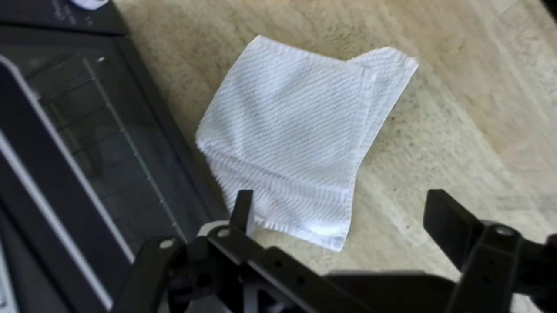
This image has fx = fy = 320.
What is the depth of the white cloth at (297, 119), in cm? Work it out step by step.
True size ≈ 19.1 cm
Endpoints: (256, 221), (324, 56)
Size in the image = sqrt((324 - 256)^2 + (221 - 56)^2) = 178 px
Depth = focal length * true size / size in the image = 320 * 19.1 / 178 = 34.3 cm
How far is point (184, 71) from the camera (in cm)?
34.8
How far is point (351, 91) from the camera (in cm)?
31.6
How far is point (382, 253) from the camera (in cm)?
36.5
